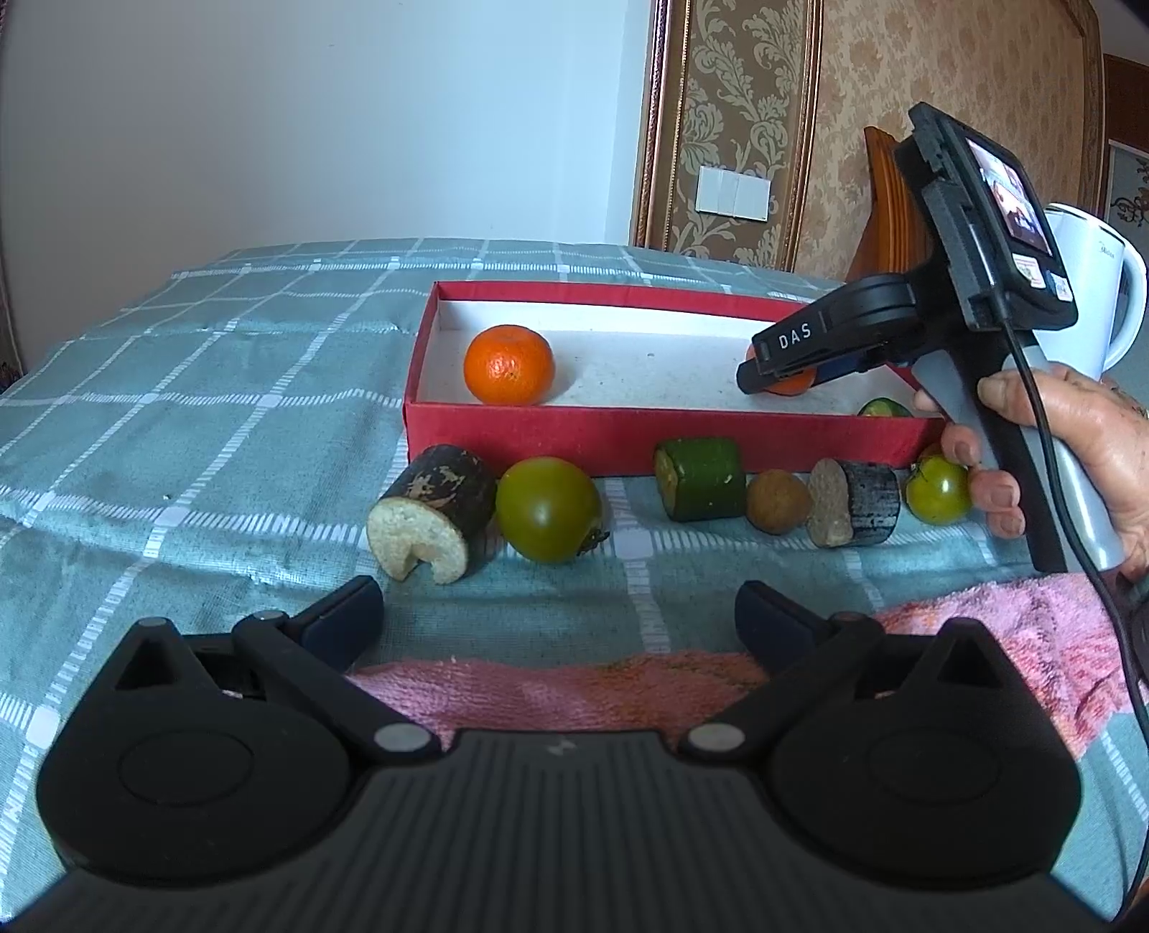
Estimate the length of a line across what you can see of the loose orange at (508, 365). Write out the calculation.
True size ≈ 4.3 cm
Opposite edges: (463, 365), (554, 365)
Size in pixels = 554 - 463 = 91 px
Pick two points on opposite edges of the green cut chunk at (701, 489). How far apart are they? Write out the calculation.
True size ≈ 3.1 cm
Opposite edges: (696, 438), (705, 521)
Size in pixels = sqrt((705 - 696)^2 + (521 - 438)^2) = 83 px
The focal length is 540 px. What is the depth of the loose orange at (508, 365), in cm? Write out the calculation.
Depth = focal length * true size / size in pixels = 540 * 4.3 / 91 = 25.5 cm
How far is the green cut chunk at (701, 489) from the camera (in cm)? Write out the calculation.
Depth = focal length * true size / size in pixels = 540 * 3.1 / 83 = 20.2 cm
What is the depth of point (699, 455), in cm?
19.2
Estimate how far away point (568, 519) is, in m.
0.16
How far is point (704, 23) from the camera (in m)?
0.70
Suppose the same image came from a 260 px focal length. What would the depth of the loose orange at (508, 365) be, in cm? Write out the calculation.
Depth = focal length * true size / size in pixels = 260 * 4.3 / 91 = 12.3 cm
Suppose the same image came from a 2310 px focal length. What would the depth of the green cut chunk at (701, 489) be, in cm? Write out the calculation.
Depth = focal length * true size / size in pixels = 2310 * 3.1 / 83 = 86.3 cm
